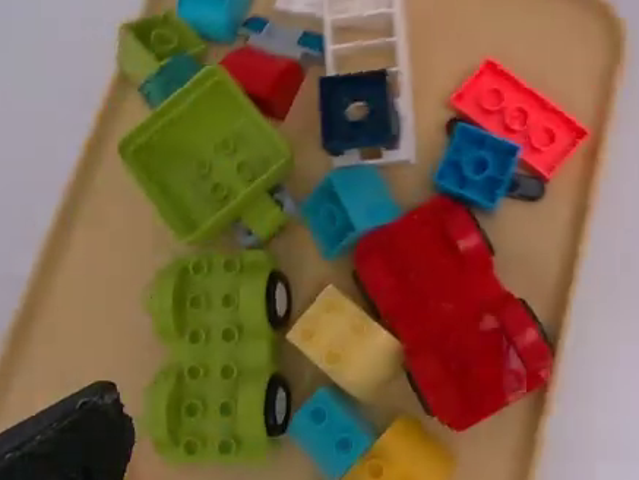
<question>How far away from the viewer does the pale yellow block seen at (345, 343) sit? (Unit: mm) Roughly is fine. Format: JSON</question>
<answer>{"value_mm": 254}</answer>
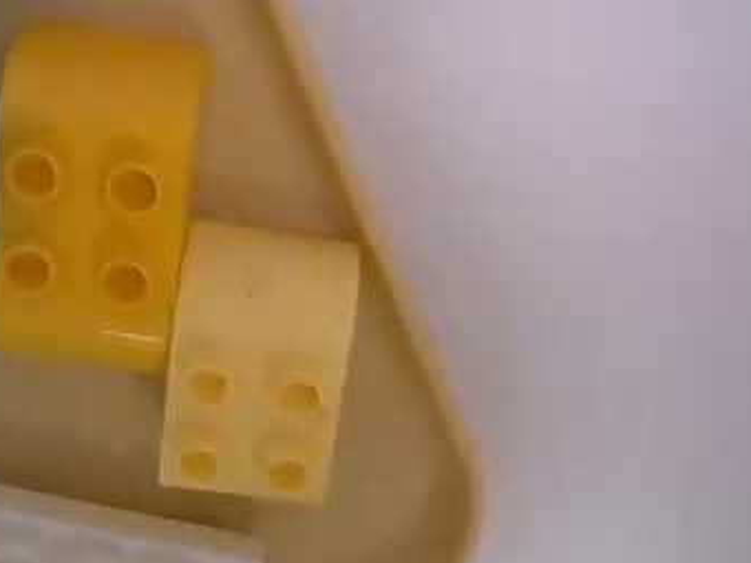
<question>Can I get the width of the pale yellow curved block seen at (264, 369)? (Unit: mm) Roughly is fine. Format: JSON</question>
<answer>{"value_mm": 31}</answer>
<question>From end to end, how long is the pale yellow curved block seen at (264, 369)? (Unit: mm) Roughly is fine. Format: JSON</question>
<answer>{"value_mm": 50}</answer>
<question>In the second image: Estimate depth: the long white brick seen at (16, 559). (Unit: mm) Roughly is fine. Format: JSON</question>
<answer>{"value_mm": 174}</answer>
